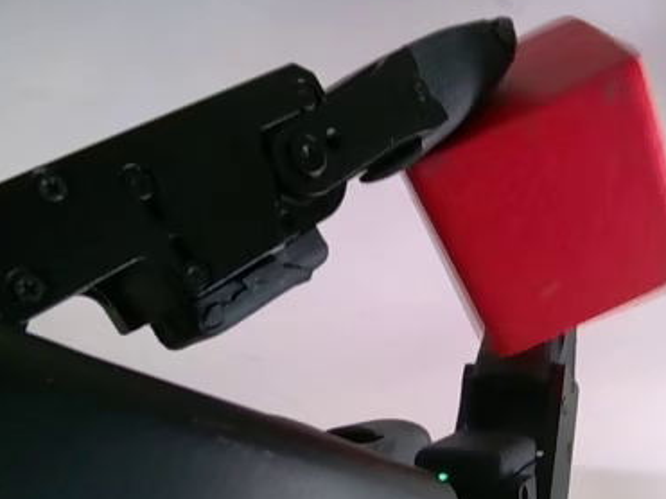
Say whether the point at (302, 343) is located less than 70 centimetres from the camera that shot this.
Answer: Yes
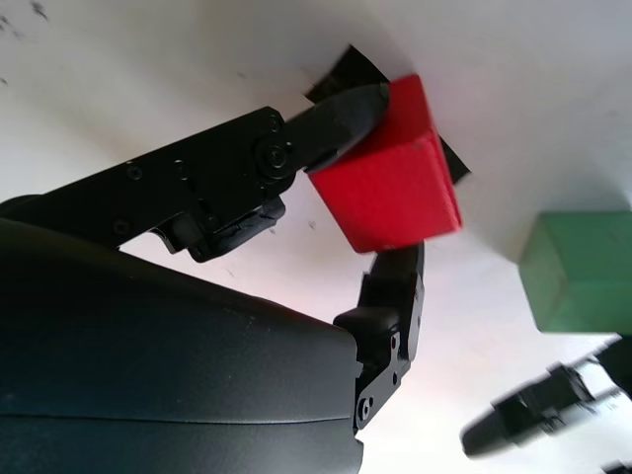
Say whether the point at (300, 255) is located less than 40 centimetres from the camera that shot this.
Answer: Yes
